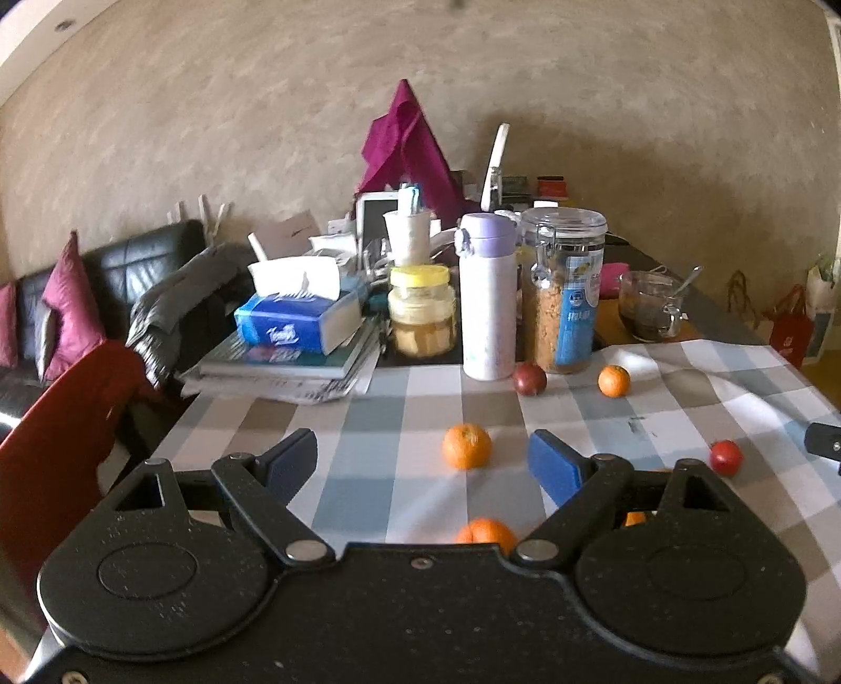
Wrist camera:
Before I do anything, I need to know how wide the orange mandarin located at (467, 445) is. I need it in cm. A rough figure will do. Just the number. 4
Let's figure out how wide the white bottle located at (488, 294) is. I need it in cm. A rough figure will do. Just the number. 6
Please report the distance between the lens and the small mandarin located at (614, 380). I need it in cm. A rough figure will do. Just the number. 40
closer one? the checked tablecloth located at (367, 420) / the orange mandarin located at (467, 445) orange mandarin
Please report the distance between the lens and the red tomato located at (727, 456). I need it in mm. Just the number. 272
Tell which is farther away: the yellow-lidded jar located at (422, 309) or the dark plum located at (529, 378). yellow-lidded jar
